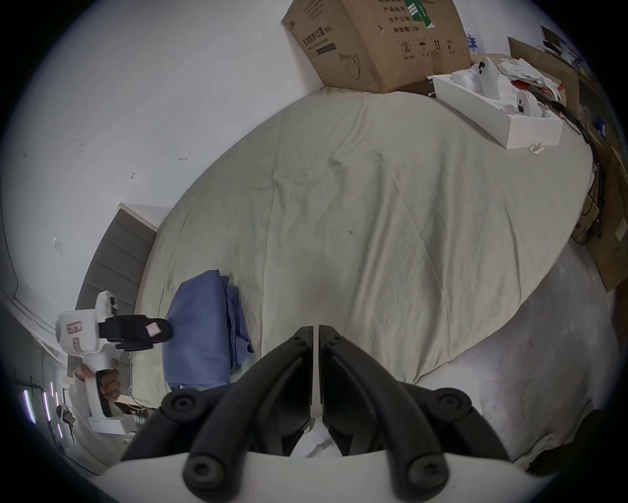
How far is the spot at [208, 145] from where the picture was taken, in cm? Tell me briefly. The spot at [208, 145] sits about 86.9cm away.
Estimate the distance between the camera and the spot at [327, 91]. Answer in cm. Tell me briefly. Looks like 67.4cm.
Say the depth of the spot at [157, 242]. Answer in cm. Tell me briefly. It's roughly 85.7cm from the lens.
Between the spot at [195, 286] and the spot at [208, 145], what's the distance, in cm? Tell me briefly. That's roughly 101.1cm.
